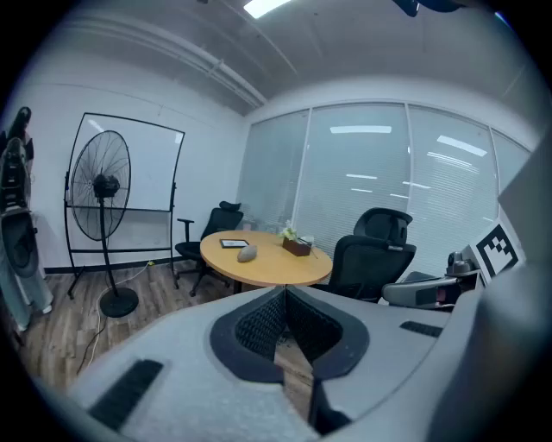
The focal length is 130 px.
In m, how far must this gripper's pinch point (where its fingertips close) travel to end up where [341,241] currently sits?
0.499

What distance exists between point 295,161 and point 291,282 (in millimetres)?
1336

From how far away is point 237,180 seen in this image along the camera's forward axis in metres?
2.040

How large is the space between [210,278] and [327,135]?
2179mm

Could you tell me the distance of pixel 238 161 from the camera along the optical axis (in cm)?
194.7

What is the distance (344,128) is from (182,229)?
233.9 centimetres

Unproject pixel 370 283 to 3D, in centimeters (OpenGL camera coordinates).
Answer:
(50.6, -34.7, -60.0)

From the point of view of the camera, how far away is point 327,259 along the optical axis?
3.047 feet

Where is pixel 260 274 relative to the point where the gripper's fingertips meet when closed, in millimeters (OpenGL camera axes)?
(-99, -192, -469)

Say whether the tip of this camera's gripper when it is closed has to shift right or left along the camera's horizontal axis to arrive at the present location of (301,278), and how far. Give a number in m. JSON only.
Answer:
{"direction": "right", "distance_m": 0.099}

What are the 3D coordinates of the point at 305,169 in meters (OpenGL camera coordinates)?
(0.290, 0.574, -1.371)

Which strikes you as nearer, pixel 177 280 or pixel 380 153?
pixel 380 153

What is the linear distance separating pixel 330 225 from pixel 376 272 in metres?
0.705

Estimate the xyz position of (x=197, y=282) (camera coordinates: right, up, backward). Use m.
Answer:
(-0.876, -0.653, -1.178)

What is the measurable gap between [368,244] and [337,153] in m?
1.056

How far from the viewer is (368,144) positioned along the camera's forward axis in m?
1.000

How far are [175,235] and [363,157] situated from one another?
2.395 metres

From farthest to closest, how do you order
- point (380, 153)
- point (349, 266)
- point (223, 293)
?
point (223, 293)
point (380, 153)
point (349, 266)

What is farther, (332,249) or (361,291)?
(332,249)

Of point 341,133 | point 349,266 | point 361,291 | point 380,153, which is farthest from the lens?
point 341,133

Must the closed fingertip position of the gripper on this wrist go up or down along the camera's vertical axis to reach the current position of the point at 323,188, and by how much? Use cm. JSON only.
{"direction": "up", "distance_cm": 38.8}

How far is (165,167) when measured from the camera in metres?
1.028

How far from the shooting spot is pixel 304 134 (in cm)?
137.3

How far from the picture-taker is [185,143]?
135.5cm

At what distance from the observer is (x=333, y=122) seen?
1.173 meters

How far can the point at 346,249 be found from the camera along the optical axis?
525mm

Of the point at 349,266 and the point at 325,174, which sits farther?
the point at 325,174
